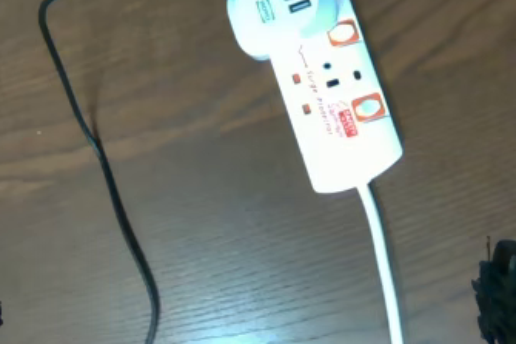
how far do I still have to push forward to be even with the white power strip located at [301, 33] Roughly 238 mm ahead of the tips.
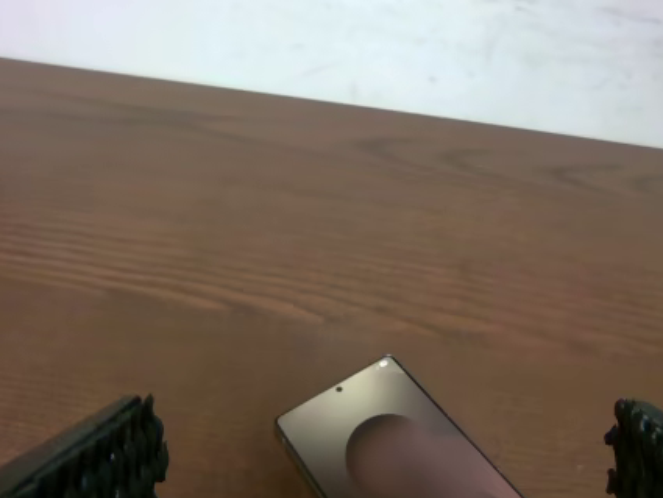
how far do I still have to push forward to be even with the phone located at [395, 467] Roughly 104 mm ahead of the tips.
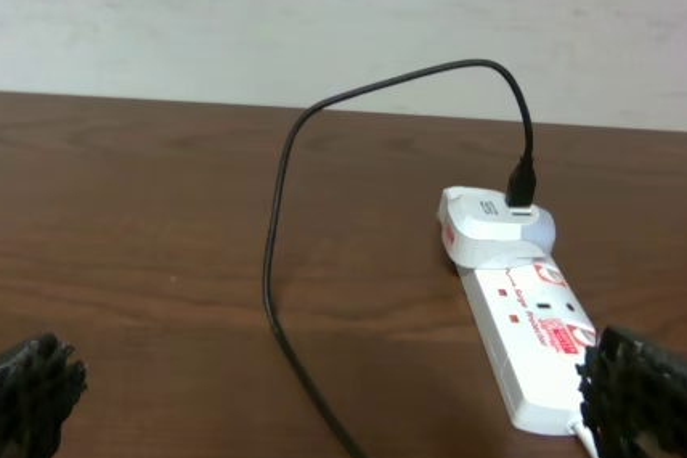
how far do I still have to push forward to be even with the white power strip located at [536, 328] Roughly 168 mm ahead of the tips.
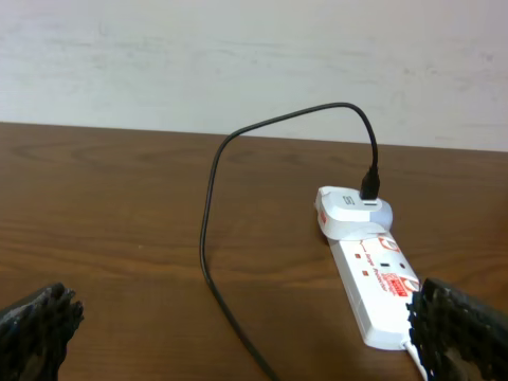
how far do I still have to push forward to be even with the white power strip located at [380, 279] Roughly 168 mm ahead of the tips.
